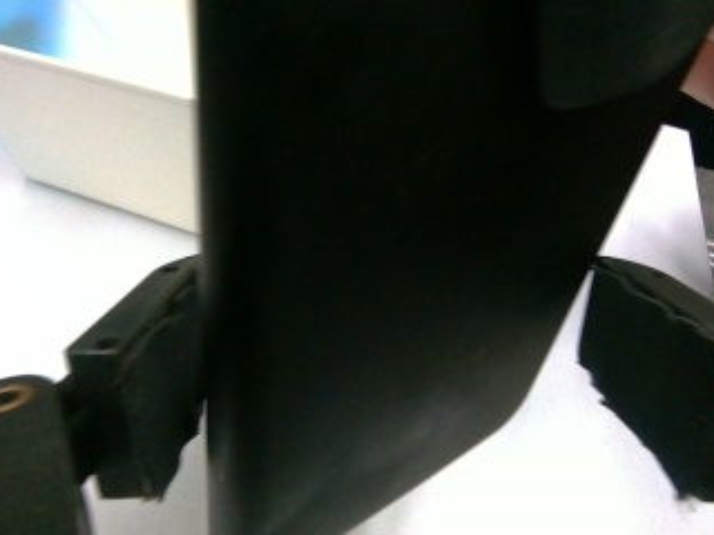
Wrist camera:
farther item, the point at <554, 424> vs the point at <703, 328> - the point at <554, 424>
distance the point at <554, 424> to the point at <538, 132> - 192 millimeters
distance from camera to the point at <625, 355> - 86 millimeters
